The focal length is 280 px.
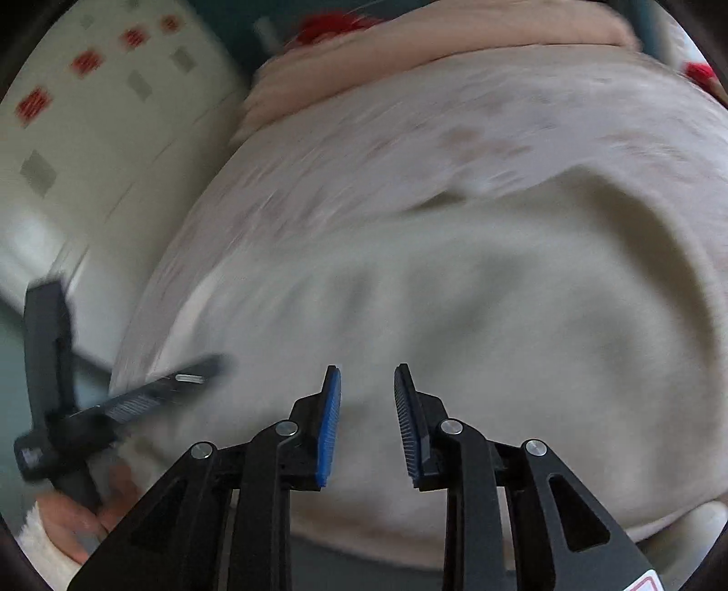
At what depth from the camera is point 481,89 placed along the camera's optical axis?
0.387m

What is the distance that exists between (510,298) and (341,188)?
0.272 m

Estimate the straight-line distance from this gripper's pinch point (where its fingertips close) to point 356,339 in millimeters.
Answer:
86

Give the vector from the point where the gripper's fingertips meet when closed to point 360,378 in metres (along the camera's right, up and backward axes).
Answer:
(-0.005, -0.015, -0.067)

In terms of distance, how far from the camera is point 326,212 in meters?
0.335

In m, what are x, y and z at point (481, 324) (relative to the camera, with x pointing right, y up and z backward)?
(0.078, -0.012, -0.177)

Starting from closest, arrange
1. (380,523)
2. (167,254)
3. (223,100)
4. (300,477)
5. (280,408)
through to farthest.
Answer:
(300,477)
(380,523)
(280,408)
(167,254)
(223,100)

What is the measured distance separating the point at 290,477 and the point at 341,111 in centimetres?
74.9

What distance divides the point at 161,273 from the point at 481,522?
0.703 m

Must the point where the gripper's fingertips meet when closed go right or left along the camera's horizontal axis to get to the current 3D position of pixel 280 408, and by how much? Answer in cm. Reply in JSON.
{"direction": "left", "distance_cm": 7.0}

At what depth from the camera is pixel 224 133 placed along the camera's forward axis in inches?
55.02

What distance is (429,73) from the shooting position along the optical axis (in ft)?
1.768

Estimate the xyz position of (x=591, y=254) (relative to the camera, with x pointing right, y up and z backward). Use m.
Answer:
(0.170, 0.039, -0.158)

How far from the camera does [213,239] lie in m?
0.467

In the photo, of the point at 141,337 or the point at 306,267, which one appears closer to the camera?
the point at 306,267

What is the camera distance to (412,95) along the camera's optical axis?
47.4 centimetres

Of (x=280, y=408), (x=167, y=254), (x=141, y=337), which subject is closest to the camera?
(x=280, y=408)

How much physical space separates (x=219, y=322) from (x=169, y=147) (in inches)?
56.70

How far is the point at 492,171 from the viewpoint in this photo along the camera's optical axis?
25.3 cm

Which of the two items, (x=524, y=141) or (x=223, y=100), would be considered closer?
(x=524, y=141)

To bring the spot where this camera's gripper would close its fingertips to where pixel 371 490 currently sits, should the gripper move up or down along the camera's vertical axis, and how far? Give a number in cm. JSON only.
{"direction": "down", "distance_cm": 8.6}

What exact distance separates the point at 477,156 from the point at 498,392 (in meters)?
0.268

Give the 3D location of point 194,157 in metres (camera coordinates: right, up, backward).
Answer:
(-0.971, 0.847, -1.216)

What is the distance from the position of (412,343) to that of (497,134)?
30.8 cm

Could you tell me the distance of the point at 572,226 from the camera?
177mm

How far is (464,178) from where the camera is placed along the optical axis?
26.2 centimetres

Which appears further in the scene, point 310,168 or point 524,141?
point 310,168
